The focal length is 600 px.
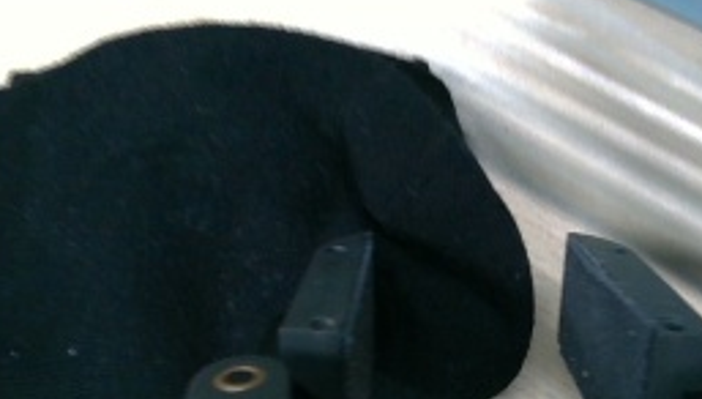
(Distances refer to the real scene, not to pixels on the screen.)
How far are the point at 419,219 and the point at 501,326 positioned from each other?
2.4 centimetres

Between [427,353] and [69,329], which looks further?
[69,329]

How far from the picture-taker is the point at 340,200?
0.117 metres

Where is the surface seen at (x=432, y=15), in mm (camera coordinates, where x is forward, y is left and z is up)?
(139, -19, 42)

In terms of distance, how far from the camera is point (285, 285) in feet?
0.387

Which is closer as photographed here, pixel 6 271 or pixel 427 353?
pixel 427 353

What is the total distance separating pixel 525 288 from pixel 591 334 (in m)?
0.017

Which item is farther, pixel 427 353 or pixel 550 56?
pixel 550 56

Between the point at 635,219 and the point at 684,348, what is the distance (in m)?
0.056

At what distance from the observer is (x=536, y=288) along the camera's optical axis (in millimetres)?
102

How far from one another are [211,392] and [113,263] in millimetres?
66

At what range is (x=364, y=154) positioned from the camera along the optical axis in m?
0.112

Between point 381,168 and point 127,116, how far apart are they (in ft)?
0.184

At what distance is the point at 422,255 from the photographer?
10.7 cm

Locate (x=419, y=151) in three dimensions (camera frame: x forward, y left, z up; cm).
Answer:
(10.8, -1.3, 0.9)

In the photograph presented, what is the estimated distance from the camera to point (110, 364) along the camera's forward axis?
121mm

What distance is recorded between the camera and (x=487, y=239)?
0.101 meters

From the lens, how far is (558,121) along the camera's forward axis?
12.4cm

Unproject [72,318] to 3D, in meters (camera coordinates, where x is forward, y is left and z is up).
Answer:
(0.129, 0.057, -0.025)

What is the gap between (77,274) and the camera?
128 mm

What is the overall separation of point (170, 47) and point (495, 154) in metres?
0.072
